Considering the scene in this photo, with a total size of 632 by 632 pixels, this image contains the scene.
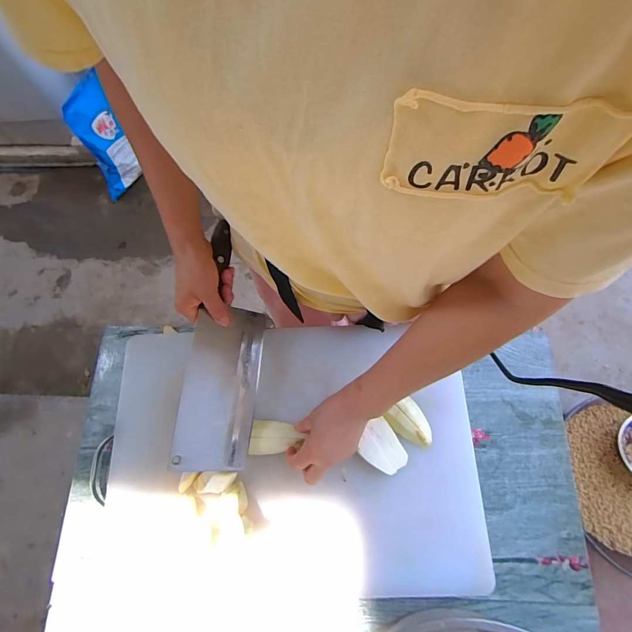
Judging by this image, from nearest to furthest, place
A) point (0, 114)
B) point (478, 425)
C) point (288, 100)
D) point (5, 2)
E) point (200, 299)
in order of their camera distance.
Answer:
point (288, 100), point (5, 2), point (200, 299), point (478, 425), point (0, 114)

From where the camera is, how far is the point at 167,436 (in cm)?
52.9

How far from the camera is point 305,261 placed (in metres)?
0.286

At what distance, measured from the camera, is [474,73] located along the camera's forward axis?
4.86 inches

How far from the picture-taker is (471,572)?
43.1 centimetres

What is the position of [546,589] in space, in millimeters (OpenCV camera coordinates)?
(289, 343, 440)

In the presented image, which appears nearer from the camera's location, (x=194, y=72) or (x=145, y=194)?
(x=194, y=72)

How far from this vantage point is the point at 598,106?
13.0 centimetres

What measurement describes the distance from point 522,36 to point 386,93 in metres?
0.047

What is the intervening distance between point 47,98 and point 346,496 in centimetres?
156.6

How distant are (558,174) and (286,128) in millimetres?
128

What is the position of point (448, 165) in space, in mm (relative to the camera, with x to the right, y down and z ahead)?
(58, -66, 154)

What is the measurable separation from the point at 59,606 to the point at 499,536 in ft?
1.909

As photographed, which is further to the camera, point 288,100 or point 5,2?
point 5,2

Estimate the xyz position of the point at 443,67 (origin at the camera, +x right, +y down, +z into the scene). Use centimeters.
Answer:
(4.6, -8.9, 12.5)

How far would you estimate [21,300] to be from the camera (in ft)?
4.387

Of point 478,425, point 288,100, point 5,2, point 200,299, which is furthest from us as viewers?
point 478,425

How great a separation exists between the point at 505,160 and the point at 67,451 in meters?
1.327

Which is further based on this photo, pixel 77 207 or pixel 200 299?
pixel 77 207

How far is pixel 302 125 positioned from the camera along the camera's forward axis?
0.552 ft

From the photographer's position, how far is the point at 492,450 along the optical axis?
0.489 metres

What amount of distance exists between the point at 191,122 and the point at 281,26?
0.237 ft

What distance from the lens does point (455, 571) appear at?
0.434 m
